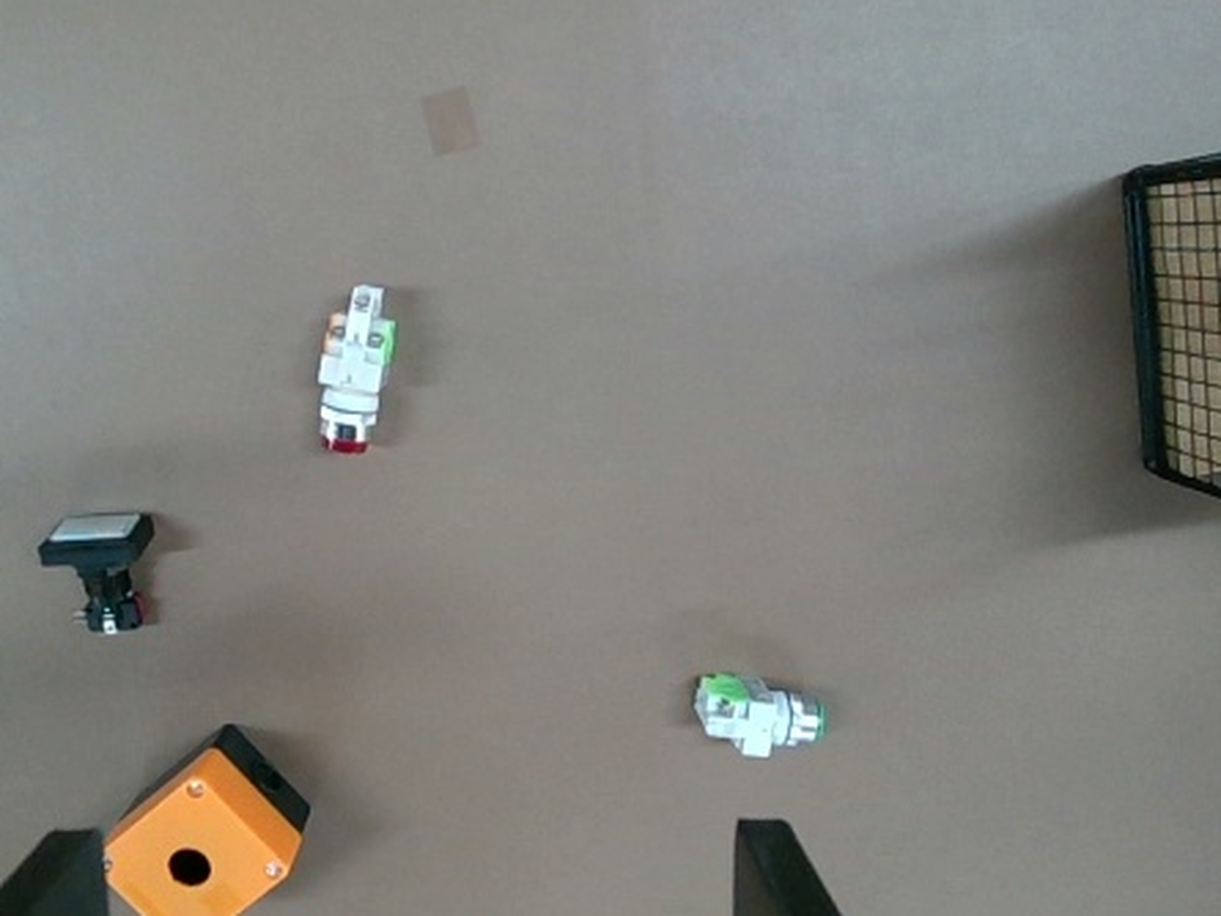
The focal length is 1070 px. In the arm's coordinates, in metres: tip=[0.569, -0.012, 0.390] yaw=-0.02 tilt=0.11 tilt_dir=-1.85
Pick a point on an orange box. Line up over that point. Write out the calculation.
Orange box: at (207, 840)
Where the gripper would land: (496, 420)
Gap right in the picture ≈ -0.146 m
Gap up in the picture ≈ -0.198 m
Picture right, in the arm's axes = (cos(yaw), sin(yaw)) = (cos(-0.02), sin(-0.02)) = (1.000, -0.020)
Picture up, in the arm's axes = (-sin(yaw), cos(yaw)) = (0.020, 1.000)
Move = gap right * picture right + gap up * picture up = -0.146 * (1.000, -0.020) + (-0.198) * (0.020, 1.000) = (-0.150, -0.195) m
Goal = tip + move = (0.569, -0.012) + (-0.150, -0.195) = (0.419, -0.207) m
Distance to move = sqrt((-0.150)^2 + (-0.195)^2) = 0.246 m
Lined up before moving (within 0.02 m)? 0.246 >= 0.02, so no
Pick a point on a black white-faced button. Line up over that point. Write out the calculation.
Black white-faced button: at (100, 566)
Where the gripper would land: (496, 420)
Gap right in the picture ≈ -0.201 m
Gap up in the picture ≈ -0.066 m
Picture right, in the arm's axes = (cos(yaw), sin(yaw)) = (cos(-0.02), sin(-0.02)) = (1.000, -0.020)
Picture up, in the arm's axes = (-sin(yaw), cos(yaw)) = (0.020, 1.000)
Move = gap right * picture right + gap up * picture up = -0.201 * (1.000, -0.020) + (-0.066) * (0.020, 1.000) = (-0.202, -0.062) m
Goal = tip + move = (0.569, -0.012) + (-0.202, -0.062) = (0.367, -0.074) m
Distance to move = sqrt((-0.202)^2 + (-0.062)^2) = 0.211 m
Lined up before moving (within 0.02 m)? 0.211 >= 0.02, so no
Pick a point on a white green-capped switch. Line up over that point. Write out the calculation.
White green-capped switch: at (753, 711)
Where the gripper would land: (496, 420)
Gap right in the picture ≈ 0.129 m
Gap up in the picture ≈ -0.148 m
Picture right, in the arm's axes = (cos(yaw), sin(yaw)) = (cos(-0.02), sin(-0.02)) = (1.000, -0.020)
Picture up, in the arm's axes = (-sin(yaw), cos(yaw)) = (0.020, 1.000)
Move = gap right * picture right + gap up * picture up = 0.129 * (1.000, -0.020) + (-0.148) * (0.020, 1.000) = (0.126, -0.151) m
Goal = tip + move = (0.569, -0.012) + (0.126, -0.151) = (0.695, -0.163) m
Distance to move = sqrt(0.126^2 + (-0.151)^2) = 0.197 m
Lined up before moving (within 0.02 m)? 0.197 >= 0.02, so no
